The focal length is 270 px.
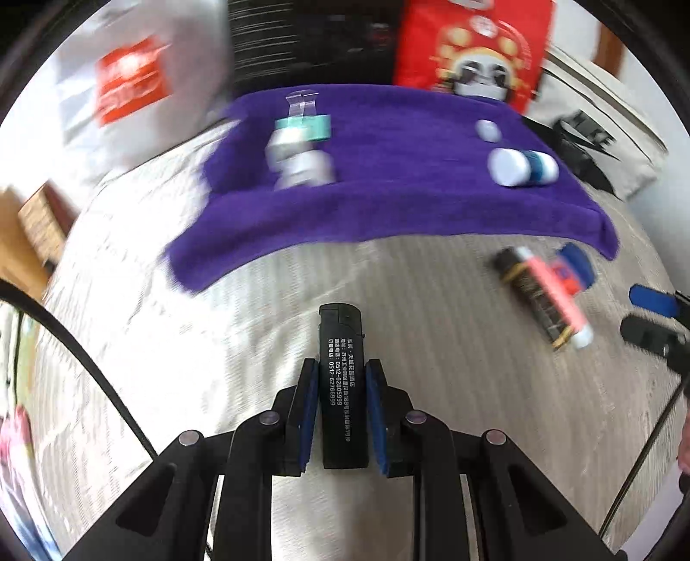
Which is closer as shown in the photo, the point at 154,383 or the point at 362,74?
the point at 154,383

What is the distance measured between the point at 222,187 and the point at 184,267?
0.054 m

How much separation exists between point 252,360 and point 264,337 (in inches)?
0.54

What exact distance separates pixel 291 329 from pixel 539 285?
162mm

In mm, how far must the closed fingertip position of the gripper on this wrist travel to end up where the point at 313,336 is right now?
22

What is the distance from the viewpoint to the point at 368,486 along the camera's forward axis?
102 mm

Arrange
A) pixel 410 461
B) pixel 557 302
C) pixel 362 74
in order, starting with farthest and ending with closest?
pixel 362 74, pixel 557 302, pixel 410 461

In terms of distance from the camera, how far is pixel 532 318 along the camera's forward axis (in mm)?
142

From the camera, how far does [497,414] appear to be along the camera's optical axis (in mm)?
116

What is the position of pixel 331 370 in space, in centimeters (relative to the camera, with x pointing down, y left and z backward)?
(3.2, 0.4, -11.6)

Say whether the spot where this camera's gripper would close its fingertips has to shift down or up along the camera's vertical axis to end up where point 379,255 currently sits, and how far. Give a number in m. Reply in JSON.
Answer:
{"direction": "up", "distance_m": 0.062}

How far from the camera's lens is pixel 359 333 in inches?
4.95

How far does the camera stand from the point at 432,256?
0.529ft

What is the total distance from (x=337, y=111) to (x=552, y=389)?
32.0cm

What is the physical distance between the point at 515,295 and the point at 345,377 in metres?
0.125

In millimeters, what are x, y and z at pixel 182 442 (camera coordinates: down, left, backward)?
(43, 48, -62)

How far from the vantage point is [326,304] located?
13.3 centimetres

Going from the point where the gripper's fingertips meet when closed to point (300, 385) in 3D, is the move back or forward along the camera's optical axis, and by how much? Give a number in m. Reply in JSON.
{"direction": "back", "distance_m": 0.032}

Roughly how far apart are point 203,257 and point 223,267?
0.049 ft

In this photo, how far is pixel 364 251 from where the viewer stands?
0.532 feet

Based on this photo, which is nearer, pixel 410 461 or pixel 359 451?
pixel 410 461

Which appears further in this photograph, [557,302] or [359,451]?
[557,302]

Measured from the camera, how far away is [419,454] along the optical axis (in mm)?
64

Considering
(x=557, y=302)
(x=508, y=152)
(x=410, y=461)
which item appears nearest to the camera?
(x=410, y=461)

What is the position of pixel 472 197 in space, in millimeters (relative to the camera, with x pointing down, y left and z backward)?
(-63, -81, -141)

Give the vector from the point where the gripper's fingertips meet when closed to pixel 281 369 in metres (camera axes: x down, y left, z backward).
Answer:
(0.000, 0.030, 0.002)

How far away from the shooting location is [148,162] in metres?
0.228
